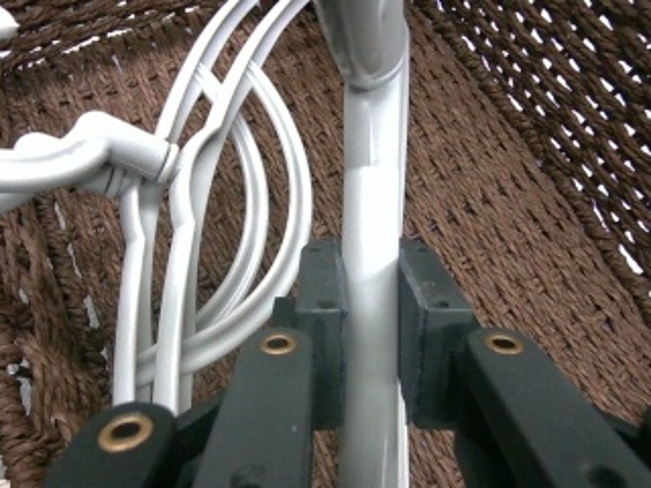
1. please estimate depth for the brown wicker basket at column 548, row 204
If something is missing from the image, reply none.
about 22.7 centimeters
2. How far is the surface at column 336, row 228 from me, looking through this camera?
about 21.9 centimeters
